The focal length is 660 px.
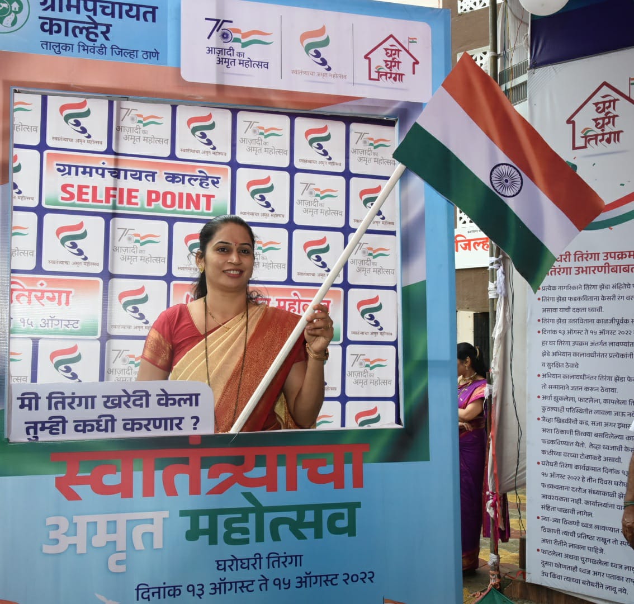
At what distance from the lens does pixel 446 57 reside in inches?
113

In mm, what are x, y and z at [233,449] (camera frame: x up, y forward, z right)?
(-567, 2551, -322)

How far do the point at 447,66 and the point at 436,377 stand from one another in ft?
4.38

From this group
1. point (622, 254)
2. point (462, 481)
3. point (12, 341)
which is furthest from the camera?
point (462, 481)

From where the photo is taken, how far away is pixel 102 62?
2490 millimetres

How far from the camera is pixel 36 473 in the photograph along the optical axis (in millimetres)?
2387

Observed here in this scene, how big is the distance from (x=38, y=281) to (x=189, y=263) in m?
0.55

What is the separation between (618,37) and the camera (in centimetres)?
374

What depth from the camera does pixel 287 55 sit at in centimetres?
266

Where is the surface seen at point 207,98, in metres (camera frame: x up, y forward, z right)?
(0.79, 2.58, -0.43)

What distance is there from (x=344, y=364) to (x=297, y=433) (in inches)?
13.0

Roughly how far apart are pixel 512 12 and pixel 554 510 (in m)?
3.11

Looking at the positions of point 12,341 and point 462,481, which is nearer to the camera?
point 12,341

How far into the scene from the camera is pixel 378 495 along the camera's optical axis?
271cm

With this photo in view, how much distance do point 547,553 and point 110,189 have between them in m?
3.22

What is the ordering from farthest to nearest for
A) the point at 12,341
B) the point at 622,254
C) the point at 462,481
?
the point at 462,481 → the point at 622,254 → the point at 12,341

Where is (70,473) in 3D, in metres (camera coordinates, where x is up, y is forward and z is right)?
(-0.62, 2.41, -0.90)

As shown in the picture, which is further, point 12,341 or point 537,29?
point 537,29

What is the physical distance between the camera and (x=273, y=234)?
2.63 meters

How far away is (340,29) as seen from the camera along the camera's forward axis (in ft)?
8.90

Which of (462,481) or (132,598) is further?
(462,481)

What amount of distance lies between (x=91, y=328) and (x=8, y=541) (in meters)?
0.81

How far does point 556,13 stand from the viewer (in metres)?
3.99
